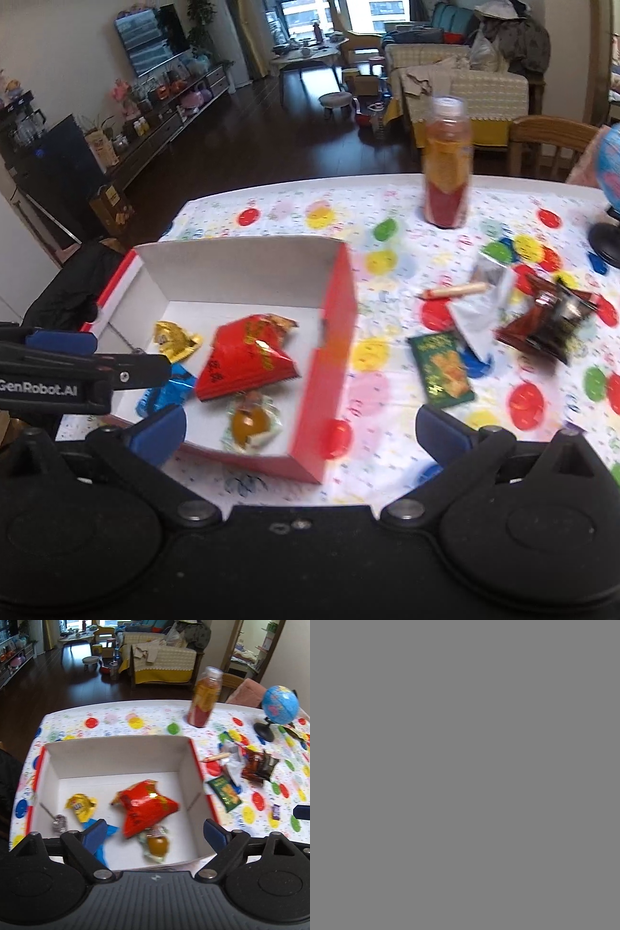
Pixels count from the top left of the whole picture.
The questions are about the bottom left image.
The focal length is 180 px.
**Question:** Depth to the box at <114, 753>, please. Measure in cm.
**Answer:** 33.2 cm

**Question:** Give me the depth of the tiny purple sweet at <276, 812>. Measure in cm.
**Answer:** 37.1 cm

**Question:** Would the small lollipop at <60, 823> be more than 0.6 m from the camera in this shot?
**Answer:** nope

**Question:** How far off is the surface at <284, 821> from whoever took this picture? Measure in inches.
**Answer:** 14.5 in

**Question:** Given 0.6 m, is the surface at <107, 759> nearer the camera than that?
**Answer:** yep

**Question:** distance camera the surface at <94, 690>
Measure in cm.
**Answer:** 189.5 cm

